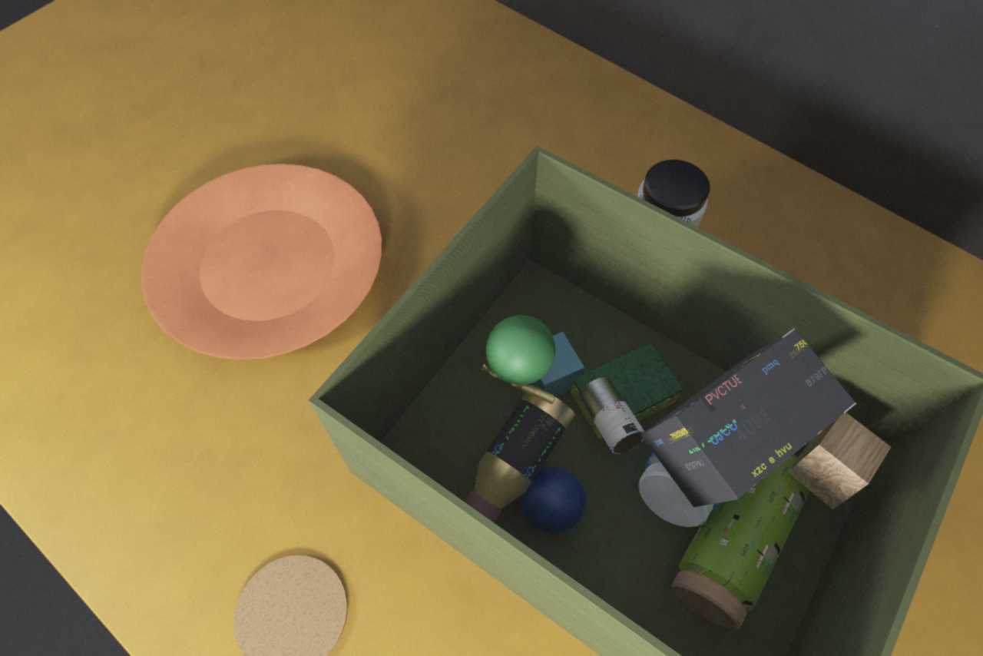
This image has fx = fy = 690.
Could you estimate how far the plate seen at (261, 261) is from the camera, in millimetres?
About 755 mm.

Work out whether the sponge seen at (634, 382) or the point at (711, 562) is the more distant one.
The sponge seen at (634, 382), it's more distant.

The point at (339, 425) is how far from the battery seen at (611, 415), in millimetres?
Roughly 235 mm.

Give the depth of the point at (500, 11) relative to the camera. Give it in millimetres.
Approximately 966 mm.

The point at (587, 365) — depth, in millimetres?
695 mm or so.

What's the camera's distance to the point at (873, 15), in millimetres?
660 mm, roughly.

